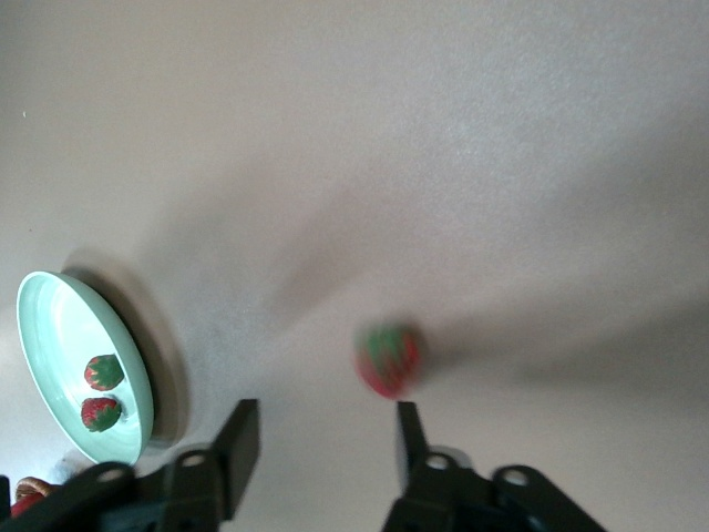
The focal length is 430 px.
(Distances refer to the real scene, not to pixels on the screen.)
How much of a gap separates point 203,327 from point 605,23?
28.8 centimetres

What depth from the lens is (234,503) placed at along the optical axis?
0.126 metres

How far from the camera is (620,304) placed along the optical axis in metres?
0.166

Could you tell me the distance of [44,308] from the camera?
412 millimetres

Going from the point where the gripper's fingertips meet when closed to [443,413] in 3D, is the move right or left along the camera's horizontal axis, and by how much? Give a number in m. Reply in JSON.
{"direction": "right", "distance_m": 0.056}

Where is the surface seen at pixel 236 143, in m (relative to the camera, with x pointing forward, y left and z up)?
(0.249, 0.070, 0.072)

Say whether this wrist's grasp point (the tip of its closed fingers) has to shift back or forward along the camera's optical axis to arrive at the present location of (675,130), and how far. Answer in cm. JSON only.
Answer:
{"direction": "back", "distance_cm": 1.9}

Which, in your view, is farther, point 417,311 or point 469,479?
point 417,311

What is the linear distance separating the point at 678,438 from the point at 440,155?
0.489 feet

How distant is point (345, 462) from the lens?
0.270 m

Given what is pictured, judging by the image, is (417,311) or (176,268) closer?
(417,311)

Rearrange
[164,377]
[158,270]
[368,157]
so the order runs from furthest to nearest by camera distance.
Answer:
[164,377] > [158,270] > [368,157]

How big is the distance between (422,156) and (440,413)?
130 millimetres

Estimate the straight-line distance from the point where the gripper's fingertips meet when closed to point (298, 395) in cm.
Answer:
11.8

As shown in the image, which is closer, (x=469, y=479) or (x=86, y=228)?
(x=469, y=479)

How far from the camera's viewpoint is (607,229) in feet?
0.533

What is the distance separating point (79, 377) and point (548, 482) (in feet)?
1.506

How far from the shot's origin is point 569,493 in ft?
0.646

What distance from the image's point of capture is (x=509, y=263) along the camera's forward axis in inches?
7.27

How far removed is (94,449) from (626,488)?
0.463 meters

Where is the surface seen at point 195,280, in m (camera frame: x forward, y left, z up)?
(0.303, 0.115, -0.009)

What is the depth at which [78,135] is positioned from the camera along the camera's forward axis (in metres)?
0.334

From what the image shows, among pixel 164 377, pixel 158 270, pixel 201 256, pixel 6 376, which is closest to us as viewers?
pixel 201 256

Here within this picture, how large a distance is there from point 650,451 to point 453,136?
154mm

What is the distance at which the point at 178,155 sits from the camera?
27.7cm

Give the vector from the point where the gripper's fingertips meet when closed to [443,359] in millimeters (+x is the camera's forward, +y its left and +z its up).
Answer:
(49, -54, 14)

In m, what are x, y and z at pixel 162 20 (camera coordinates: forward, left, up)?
(0.254, 0.117, 0.148)
